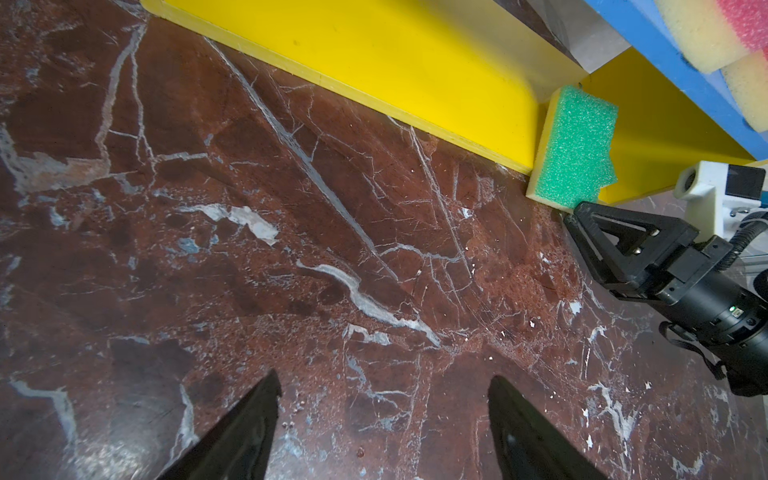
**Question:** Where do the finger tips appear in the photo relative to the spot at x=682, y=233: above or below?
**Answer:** below

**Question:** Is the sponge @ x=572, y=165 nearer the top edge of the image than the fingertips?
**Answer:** yes

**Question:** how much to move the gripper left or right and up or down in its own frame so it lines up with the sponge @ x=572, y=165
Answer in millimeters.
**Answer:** right by 212, up by 23

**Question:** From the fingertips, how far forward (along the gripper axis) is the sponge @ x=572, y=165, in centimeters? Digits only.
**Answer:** 23.2

